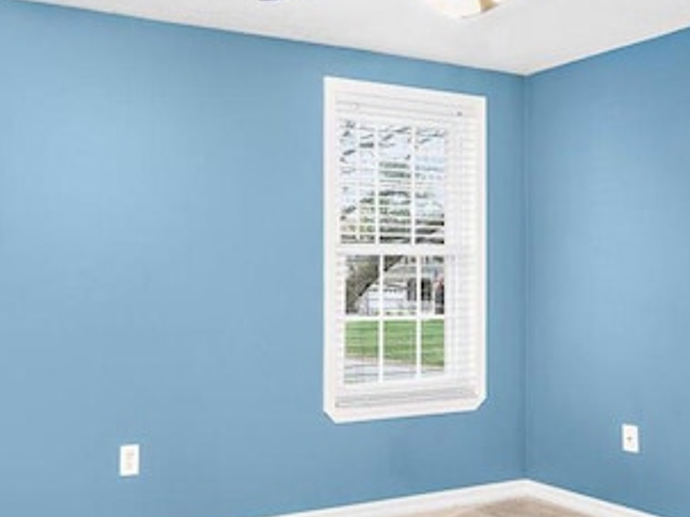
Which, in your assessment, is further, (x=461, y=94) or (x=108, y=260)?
(x=461, y=94)

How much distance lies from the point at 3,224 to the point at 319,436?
1784 millimetres

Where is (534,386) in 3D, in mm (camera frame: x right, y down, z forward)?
(1016, 706, 4817)

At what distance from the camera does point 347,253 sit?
4.22m

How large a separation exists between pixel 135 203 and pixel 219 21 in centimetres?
88

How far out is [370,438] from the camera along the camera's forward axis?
422cm

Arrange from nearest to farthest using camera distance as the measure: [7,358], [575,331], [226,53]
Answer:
[7,358], [226,53], [575,331]

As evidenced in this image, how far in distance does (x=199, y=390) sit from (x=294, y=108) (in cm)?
140

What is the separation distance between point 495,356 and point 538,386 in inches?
11.7

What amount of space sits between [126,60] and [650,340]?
2.75 m

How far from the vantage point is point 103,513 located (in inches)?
135

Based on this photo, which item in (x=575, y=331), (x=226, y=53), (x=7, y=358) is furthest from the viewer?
(x=575, y=331)

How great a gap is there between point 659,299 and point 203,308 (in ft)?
7.02

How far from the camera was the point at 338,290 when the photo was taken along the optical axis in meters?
4.16

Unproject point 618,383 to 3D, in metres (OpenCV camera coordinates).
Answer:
(1.32, 0.62, 4.37)

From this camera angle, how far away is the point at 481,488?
4600mm

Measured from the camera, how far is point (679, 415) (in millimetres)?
4094

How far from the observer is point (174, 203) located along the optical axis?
3.66 m

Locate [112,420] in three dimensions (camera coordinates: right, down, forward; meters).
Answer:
(-0.98, 0.68, 3.46)

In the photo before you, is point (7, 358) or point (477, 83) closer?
point (7, 358)

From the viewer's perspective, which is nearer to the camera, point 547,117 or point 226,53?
point 226,53

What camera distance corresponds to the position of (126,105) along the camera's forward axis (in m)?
3.55

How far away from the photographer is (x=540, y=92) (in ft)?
15.9
